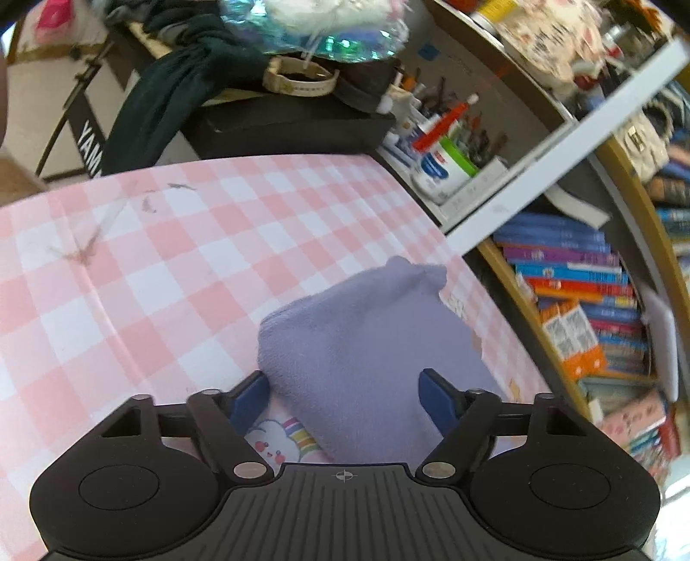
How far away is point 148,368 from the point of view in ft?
0.396

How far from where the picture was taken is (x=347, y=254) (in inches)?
10.76

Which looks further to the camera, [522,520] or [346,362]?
[346,362]

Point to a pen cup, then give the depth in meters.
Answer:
[444, 168], 0.494 meters

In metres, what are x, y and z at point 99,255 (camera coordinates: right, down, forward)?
(-0.125, -0.022, 0.128)

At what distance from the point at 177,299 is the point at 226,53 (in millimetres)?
227

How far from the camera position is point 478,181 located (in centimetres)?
48.8

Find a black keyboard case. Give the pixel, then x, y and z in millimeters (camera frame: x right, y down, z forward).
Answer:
(293, 125), at (-54, -180, 299)

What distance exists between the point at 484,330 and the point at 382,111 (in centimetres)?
34.6

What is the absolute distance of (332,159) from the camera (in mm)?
368

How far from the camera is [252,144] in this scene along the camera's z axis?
10.85 inches

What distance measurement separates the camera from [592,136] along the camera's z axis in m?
0.314

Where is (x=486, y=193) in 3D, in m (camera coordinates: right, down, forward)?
(0.233, -0.173, 0.478)

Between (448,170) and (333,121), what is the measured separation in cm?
24.4

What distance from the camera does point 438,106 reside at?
553 mm

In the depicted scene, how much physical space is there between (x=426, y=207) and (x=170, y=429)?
1.882 ft

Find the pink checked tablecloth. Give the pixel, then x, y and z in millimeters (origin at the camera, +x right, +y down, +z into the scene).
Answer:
(173, 268), at (-93, -16, 156)

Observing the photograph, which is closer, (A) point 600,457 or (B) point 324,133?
(A) point 600,457

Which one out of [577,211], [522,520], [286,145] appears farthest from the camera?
[577,211]

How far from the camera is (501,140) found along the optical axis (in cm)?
57.0
